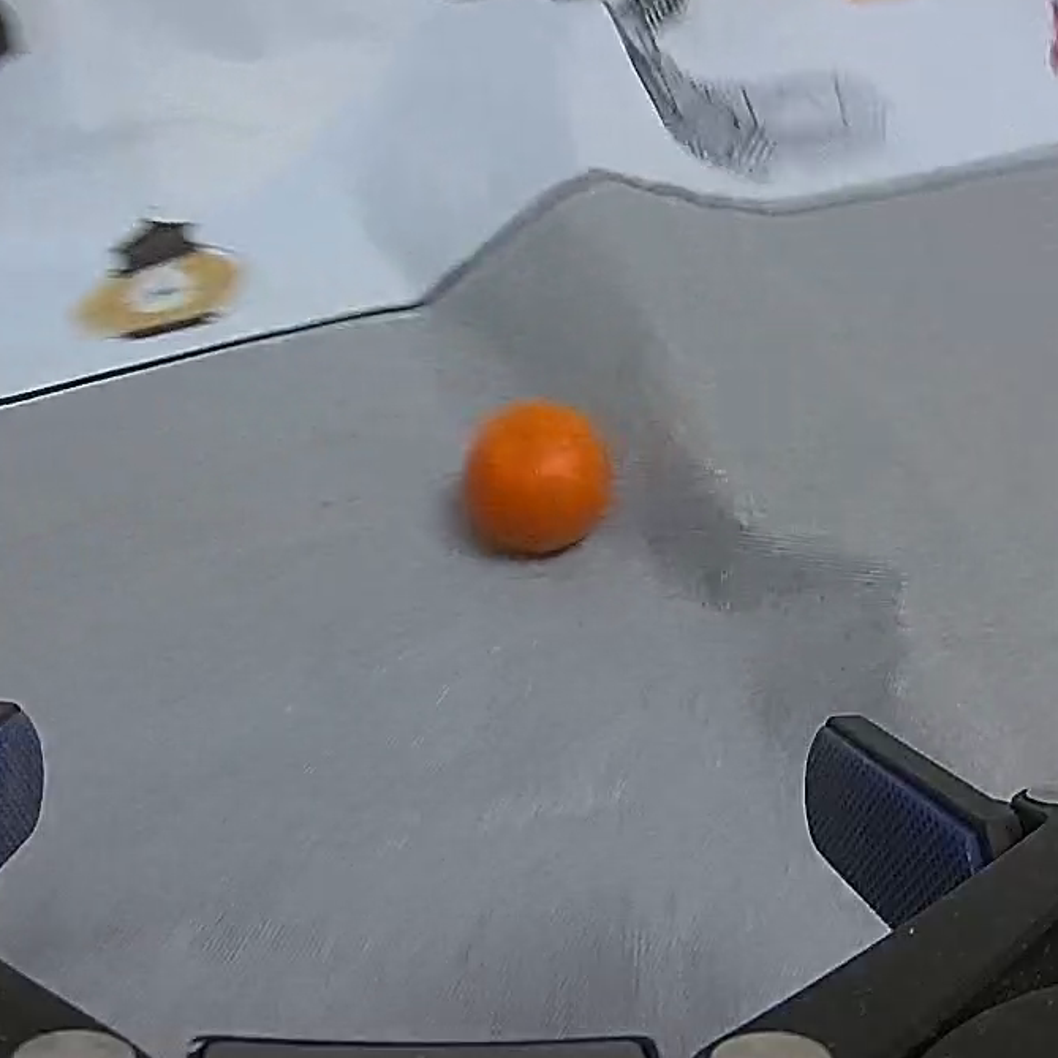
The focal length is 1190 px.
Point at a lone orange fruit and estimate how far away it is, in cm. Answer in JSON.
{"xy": [535, 481], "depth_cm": 29.5}
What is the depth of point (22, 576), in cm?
31.9
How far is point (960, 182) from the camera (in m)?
0.423
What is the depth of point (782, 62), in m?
0.486
